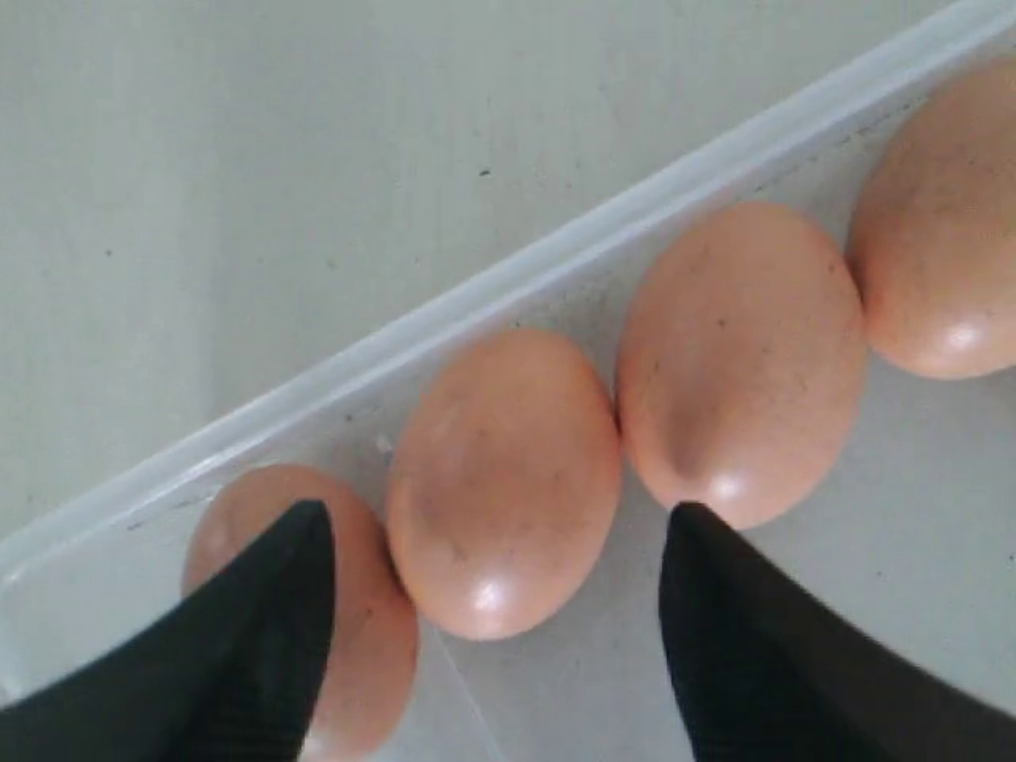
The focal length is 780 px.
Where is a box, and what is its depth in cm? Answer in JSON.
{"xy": [905, 538], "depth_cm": 16.6}
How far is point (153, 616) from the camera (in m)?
0.183
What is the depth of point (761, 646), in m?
0.082
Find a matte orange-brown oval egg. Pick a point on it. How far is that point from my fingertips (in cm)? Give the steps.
Where the fingertips would meet: pixel (501, 556), depth ≈ 12.0 cm
Matte orange-brown oval egg: pixel (932, 230), depth ≈ 12.4 cm
Forward = object depth - fingertip depth = 12.4 - 12.0 = 0.4 cm
Right of the fingertips ≈ 6.8 cm
Down from the fingertips ≈ -5.0 cm
Distance = sqrt(forward^2 + right^2 + down^2) = sqrt(0.4^2 + 6.8^2 + (-5.0)^2) = 8.4 cm
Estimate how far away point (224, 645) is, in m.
0.078
